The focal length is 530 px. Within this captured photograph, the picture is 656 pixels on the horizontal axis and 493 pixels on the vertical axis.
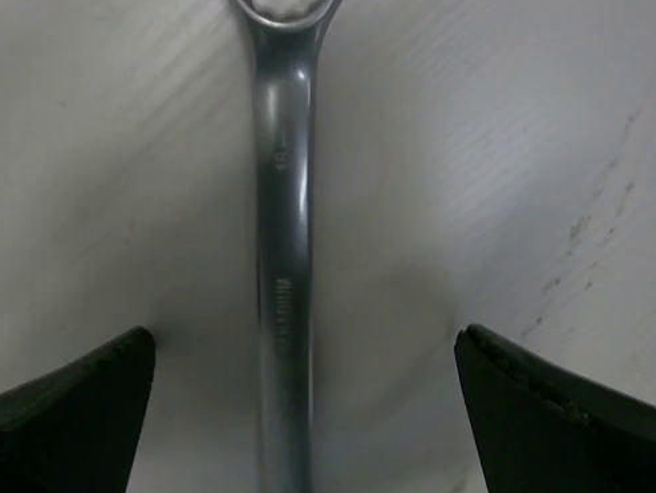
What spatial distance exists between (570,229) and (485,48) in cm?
5.4

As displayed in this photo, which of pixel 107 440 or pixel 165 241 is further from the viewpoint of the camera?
pixel 165 241

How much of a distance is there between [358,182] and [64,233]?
77 millimetres

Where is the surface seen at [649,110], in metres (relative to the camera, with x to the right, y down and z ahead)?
(0.082, -0.034, 0.135)

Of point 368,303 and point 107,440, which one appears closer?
point 107,440

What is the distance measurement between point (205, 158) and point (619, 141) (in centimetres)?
10.6

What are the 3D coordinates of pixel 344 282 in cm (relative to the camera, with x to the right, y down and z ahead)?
(0.4, 1.0, 14.4)

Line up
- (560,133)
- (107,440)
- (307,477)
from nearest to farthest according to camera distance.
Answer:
1. (107,440)
2. (560,133)
3. (307,477)

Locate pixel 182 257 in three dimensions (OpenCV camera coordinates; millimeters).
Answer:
(-39, 3, 138)

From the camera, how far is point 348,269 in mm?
143

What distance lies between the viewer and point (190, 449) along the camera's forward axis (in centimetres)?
16.0

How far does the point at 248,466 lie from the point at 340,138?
0.106 metres

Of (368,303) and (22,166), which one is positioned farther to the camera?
(368,303)

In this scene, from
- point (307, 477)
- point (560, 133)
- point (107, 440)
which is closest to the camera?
point (107, 440)

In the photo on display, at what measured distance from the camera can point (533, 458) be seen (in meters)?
0.098

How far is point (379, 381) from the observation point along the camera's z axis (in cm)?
15.7

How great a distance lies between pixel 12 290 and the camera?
13.7 cm

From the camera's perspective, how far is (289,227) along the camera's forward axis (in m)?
0.132

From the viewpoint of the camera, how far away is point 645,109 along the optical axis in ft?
0.444

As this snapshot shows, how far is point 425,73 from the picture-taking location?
0.128 meters

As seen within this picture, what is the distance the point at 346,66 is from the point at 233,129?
0.101ft

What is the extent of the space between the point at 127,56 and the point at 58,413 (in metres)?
0.079

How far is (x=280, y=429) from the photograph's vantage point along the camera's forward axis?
0.502 feet
